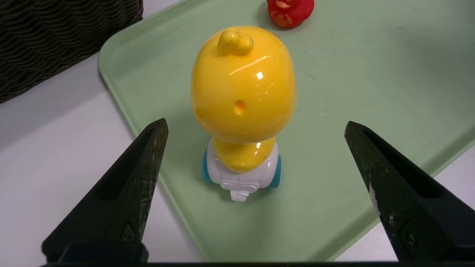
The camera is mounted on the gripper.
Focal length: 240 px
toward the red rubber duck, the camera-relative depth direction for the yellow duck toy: farther
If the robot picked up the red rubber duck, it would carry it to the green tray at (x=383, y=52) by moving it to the right in the frame.
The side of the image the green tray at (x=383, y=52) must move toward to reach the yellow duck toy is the left.
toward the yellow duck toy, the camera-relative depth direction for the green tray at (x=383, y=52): closer
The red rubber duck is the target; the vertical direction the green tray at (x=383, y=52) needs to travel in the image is up.
